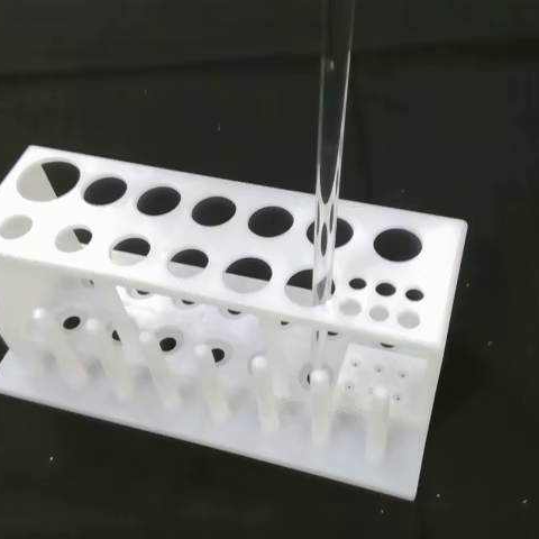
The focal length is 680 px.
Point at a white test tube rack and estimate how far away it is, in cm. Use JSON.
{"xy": [215, 304], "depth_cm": 29.7}
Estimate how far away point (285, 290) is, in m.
0.298
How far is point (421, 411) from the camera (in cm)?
33.0
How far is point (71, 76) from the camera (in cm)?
54.0
